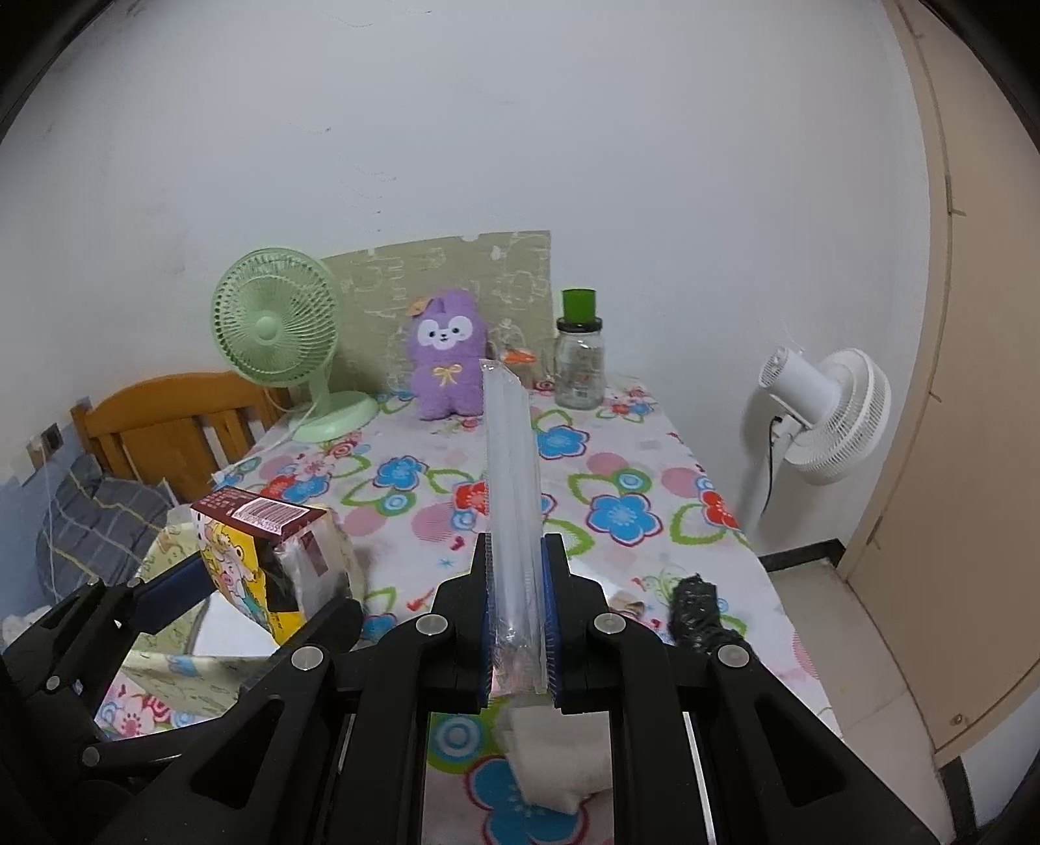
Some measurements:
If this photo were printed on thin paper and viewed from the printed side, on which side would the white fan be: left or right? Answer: right
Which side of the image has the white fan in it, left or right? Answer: right
